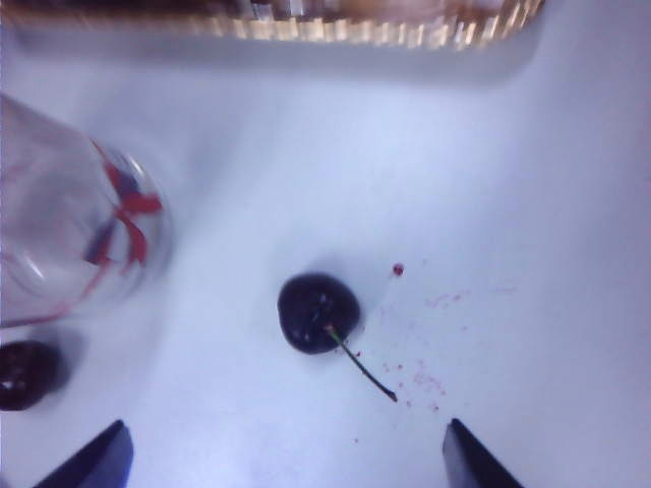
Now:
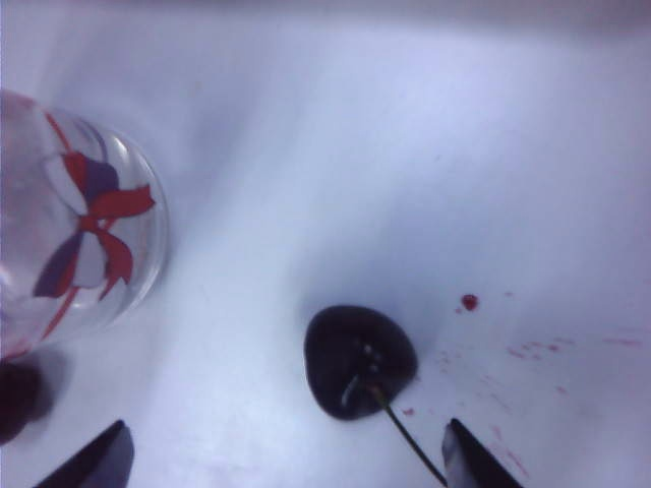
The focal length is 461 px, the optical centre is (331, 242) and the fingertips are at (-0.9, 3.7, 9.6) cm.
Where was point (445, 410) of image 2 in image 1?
[384, 350]
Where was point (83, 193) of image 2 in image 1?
[118, 192]
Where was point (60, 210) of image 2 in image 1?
[102, 201]
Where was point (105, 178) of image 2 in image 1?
[130, 184]
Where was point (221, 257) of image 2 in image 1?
[213, 247]
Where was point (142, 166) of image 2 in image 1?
[152, 180]
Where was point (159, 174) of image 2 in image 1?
[163, 186]
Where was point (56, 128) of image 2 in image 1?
[98, 148]
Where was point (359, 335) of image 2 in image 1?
[317, 289]
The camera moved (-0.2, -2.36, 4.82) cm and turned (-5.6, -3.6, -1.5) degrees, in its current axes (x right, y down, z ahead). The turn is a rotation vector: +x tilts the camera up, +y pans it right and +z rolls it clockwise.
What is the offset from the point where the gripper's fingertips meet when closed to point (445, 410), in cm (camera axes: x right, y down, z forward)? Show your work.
In image 1: (384, 350)
Lens distortion: small
With the camera's turn undone = (384, 350) rotated by (5.6, 3.6, 1.5) degrees = (410, 306)
Shift in y = 306 - 410 = -104 px
Pixels from centre = 306 - 242 = 64 px
Depth = (focal length · move down - pixels from centre · move ahead) / shift = (461 · (-2.36) - 64 · 4.82) / (-104) = (-1087.96 - 308.48) / (-104) = -1396.44 / (-104) = 13.4 cm
Right of the camera = (x - centre x) · depth / focal length = (445 - 331) · 13.4 / 461 = 3.3 cm
Down from the camera = (y - centre y) · depth / focal length = (410 - 242) · 13.4 / 461 = 4.9 cm
Offset = (right, down, depth) - fingertips = (3.3, 4.9, 13.4) - (-0.9, 3.7, 9.6) = (4.2, 1.2, 3.8) cm
Between the fingers? no
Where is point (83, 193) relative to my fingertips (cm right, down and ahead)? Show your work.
In image 1: (118, 192)
Lens distortion: small
With the camera's turn undone = (118, 192) rotated by (5.6, 3.6, 1.5) degrees = (151, 143)
Shift in x = 151 - 83 = 68 px
Pixels from centre = 151 - 331 = -180 px
Depth = (focal length · move right - pixels from centre · move ahead) / shift = (461 · (-0.2) - (-180) · 4.82) / 68 = (-92.2 - (-867.6)) / 68 = 775.4 / 68 = 11.4 cm
Right of the camera = (x - centre x) · depth / focal length = (83 - 331) · 11.4 / 461 = -6.1 cm
Down from the camera = (y - centre y) · depth / focal length = (193 - 242) · 11.4 / 461 = -1.2 cm
Offset = (right, down, depth) - fingertips = (-6.1, -1.2, 11.4) - (-0.9, 3.7, 9.6) = (-5.2, -4.9, 1.8) cm
Between the fingers? no
